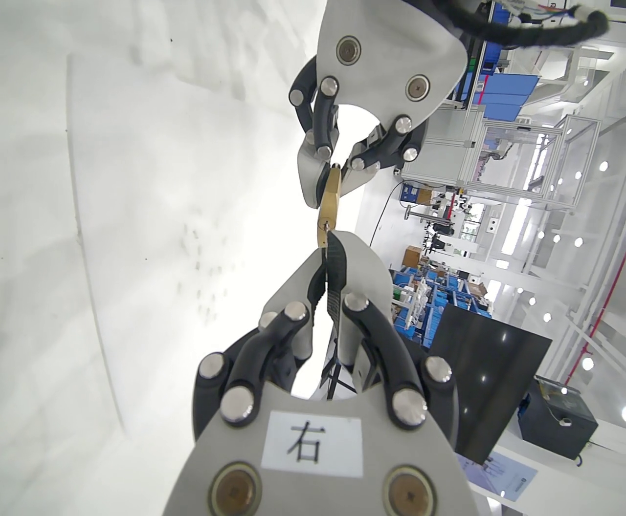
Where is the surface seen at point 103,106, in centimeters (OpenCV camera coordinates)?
(-13.0, -8.4, 12.7)

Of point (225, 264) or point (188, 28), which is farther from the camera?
point (225, 264)

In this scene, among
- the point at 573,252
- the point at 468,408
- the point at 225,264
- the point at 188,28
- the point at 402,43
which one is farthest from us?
the point at 573,252

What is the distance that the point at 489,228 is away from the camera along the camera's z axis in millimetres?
5558

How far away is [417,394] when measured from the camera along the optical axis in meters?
0.06

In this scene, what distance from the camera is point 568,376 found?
4.11m

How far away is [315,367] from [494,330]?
6.315ft

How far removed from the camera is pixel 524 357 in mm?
1730

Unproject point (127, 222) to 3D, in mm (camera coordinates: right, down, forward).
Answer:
(-134, -17, 155)

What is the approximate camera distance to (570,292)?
14.999 feet

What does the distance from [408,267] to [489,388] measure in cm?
396.6

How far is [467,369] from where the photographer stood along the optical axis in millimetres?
1950

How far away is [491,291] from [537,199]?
4244mm

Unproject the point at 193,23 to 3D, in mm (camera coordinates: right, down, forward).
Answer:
(-89, -159, 151)

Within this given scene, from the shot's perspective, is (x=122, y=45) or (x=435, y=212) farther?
(x=435, y=212)

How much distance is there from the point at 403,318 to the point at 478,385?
116.1 cm

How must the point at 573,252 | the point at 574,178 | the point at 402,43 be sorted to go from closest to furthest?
the point at 402,43, the point at 574,178, the point at 573,252

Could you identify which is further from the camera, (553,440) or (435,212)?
(435,212)

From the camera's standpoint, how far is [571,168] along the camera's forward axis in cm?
235.4

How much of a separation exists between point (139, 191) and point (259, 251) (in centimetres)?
14.0

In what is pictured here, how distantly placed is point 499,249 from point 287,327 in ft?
23.41

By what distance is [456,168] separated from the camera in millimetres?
2695

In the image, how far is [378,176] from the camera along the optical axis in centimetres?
259.9
